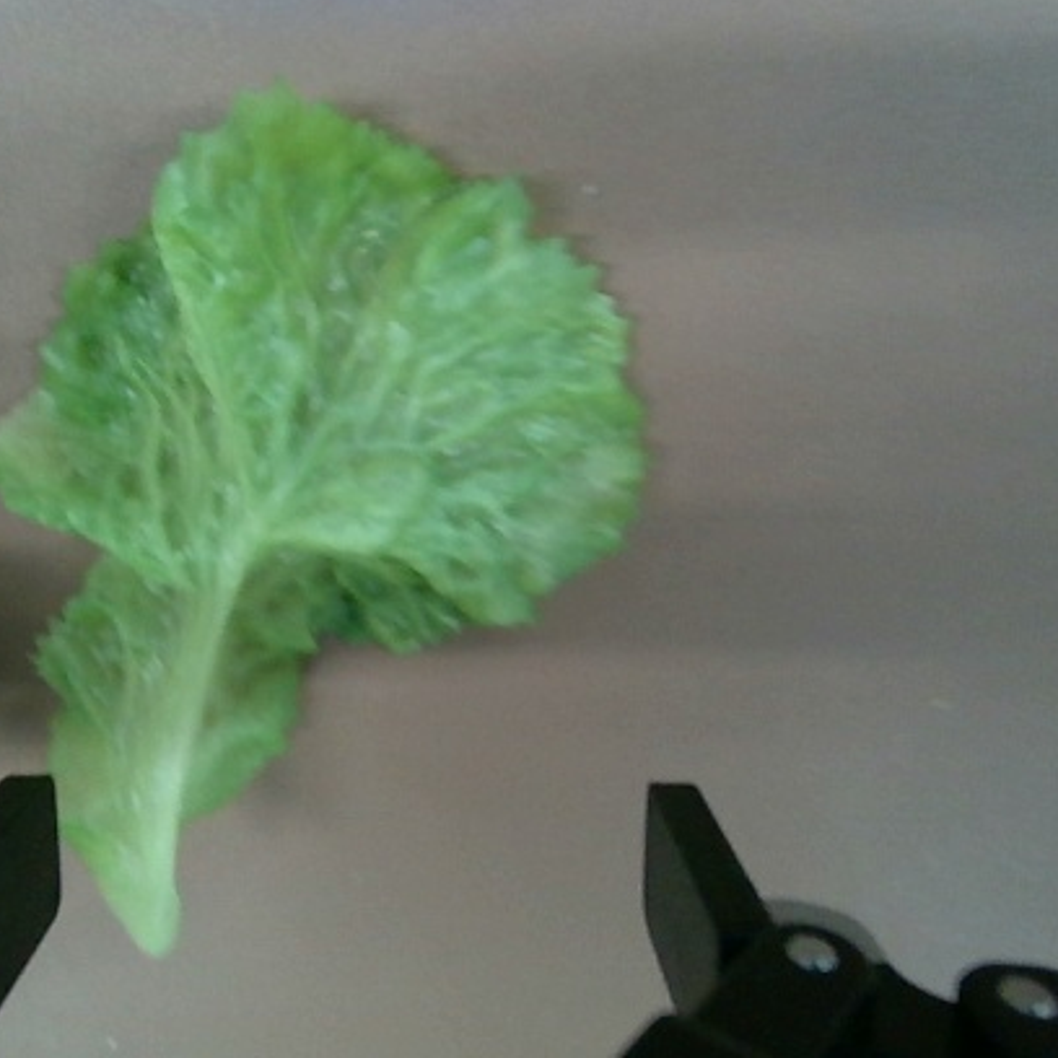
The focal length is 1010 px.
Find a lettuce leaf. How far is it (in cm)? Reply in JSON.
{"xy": [330, 452], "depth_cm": 18.8}
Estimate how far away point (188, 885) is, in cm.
26.2
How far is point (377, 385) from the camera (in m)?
0.19
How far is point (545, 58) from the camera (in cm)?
17.8
